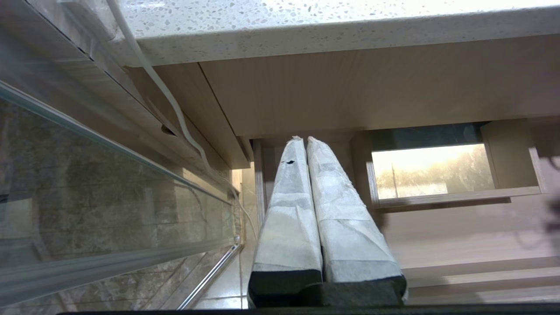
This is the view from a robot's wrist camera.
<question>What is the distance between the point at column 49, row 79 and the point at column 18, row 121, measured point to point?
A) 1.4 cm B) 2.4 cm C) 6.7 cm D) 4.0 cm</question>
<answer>D</answer>
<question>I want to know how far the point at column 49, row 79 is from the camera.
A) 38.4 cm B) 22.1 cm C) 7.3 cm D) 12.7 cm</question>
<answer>B</answer>
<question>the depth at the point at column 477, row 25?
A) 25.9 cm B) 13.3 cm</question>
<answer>A</answer>
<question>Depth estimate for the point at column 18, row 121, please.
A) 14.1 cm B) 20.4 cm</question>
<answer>B</answer>
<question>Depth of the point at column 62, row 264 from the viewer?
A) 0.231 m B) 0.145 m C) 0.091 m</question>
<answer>A</answer>
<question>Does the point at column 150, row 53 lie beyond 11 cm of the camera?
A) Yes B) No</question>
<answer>A</answer>
